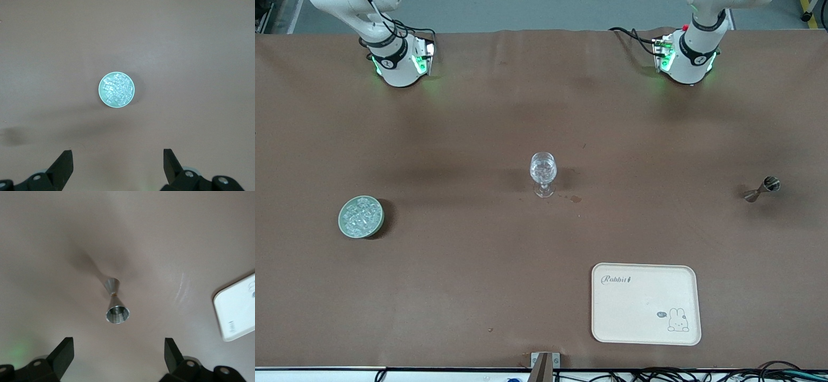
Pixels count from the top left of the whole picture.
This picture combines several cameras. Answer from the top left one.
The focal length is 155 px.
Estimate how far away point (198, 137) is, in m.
0.656
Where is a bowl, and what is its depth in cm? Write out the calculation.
Position in the image: (117, 89)
Edge pixels: (103, 77), (129, 102)
Size in the image = √((129 - 103)² + (102 - 77)²) = 36 px
Physical size ≈ 13.5 cm
Distance from the camera = focal length · physical size / size in the image = 155 · 13.5 / 36 = 58.1 cm
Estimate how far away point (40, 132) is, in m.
0.646
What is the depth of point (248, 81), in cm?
62.8
